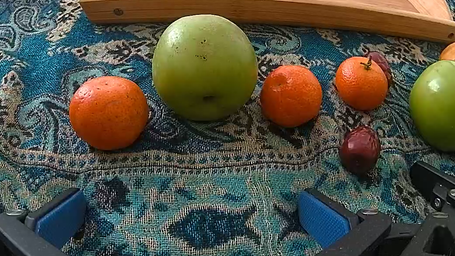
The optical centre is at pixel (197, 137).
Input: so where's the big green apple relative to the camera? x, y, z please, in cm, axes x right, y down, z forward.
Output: (0.6, -2.2, 15.2)
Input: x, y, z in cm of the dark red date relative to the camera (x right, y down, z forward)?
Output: (8.2, 1.8, 14.6)
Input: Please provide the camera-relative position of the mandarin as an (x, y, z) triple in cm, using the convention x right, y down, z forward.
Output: (-3.9, 0.0, 14.9)
